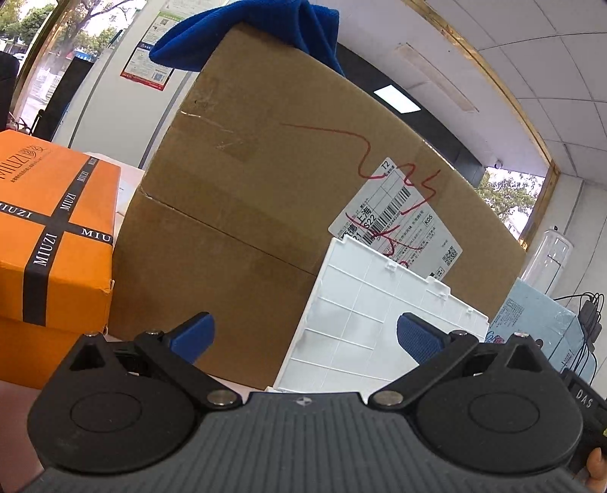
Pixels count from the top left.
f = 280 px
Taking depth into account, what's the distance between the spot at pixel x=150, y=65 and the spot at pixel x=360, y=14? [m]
2.186 m

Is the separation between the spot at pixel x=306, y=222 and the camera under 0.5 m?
yes

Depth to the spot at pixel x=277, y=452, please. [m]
0.044 m

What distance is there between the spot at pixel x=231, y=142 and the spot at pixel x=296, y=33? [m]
0.089 m

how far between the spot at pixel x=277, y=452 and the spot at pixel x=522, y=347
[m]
0.089 m

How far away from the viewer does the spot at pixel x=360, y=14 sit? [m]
2.066 m

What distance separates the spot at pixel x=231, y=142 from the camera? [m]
0.176 m

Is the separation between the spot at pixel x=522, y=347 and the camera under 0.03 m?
no

